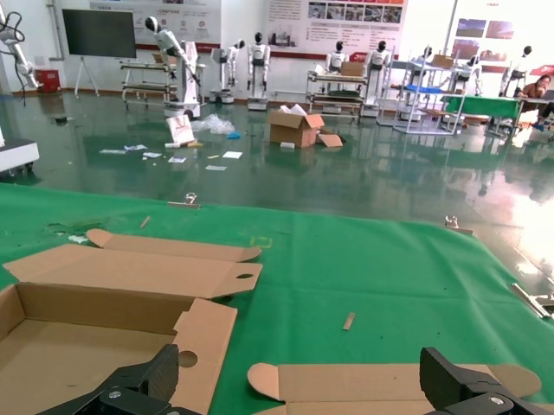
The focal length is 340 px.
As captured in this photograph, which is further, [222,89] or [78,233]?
[222,89]

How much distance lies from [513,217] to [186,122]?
3397 millimetres

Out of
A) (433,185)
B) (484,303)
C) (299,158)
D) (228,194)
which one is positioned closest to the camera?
(484,303)

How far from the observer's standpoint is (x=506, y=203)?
3.109 meters

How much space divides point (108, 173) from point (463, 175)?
364.2cm

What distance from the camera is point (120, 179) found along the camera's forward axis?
285.6 centimetres

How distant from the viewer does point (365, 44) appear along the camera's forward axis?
5730 mm

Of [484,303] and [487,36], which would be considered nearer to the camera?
[484,303]

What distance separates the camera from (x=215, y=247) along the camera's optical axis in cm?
60.1

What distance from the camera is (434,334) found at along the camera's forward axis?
0.434 meters

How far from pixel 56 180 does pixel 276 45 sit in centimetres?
450.6

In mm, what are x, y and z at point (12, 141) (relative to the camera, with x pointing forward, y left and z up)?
(2703, 2147, 553)

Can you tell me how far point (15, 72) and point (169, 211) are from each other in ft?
21.299

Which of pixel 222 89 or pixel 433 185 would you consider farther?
pixel 222 89

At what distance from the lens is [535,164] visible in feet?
14.135

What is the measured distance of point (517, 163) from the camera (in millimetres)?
4292

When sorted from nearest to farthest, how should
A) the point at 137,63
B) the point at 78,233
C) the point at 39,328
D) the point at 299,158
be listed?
the point at 39,328
the point at 78,233
the point at 299,158
the point at 137,63

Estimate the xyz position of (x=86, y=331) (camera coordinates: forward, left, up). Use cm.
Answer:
(39.9, 22.9, -14.5)

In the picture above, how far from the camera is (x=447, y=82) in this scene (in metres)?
5.321

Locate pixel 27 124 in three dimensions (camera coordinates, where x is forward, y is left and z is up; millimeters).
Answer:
(4198, 3151, 1065)

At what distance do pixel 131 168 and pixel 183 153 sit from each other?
668 millimetres

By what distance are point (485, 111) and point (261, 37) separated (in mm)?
3829

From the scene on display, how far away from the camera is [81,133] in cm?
405.1
